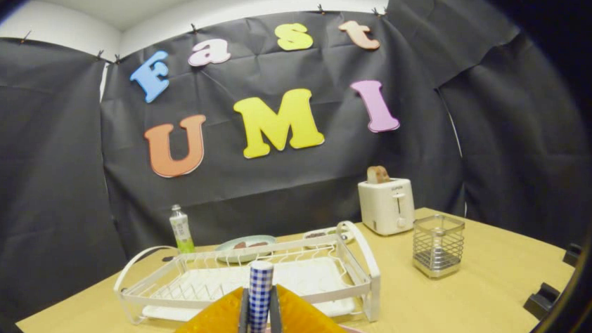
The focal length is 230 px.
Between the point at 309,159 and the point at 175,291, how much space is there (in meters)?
0.758

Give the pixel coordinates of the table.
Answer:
[458,321]

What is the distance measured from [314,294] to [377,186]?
0.456 meters

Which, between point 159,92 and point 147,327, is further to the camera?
point 159,92

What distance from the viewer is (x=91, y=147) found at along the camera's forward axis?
0.790 m

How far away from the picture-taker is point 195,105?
0.971 m

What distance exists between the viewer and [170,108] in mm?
961

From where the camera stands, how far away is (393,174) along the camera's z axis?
3.149 ft

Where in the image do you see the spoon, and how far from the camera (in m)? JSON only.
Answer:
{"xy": [261, 306], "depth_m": 0.105}

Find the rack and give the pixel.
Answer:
(231, 284)

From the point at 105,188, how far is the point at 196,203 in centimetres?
52.2

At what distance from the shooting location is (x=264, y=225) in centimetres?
90.5

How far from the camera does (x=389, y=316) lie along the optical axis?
0.217m

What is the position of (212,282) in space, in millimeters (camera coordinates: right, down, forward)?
(-170, 277, 394)

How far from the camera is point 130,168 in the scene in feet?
2.900

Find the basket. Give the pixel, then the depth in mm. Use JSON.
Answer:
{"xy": [439, 245], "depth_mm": 305}

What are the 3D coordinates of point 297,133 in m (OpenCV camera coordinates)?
(0.010, -0.167, 0.976)

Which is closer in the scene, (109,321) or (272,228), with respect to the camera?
(109,321)

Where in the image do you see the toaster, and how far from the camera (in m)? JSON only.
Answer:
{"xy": [387, 204], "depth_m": 0.592}

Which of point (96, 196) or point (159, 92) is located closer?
point (96, 196)

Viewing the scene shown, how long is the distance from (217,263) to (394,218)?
20.80 inches

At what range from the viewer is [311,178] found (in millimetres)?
942
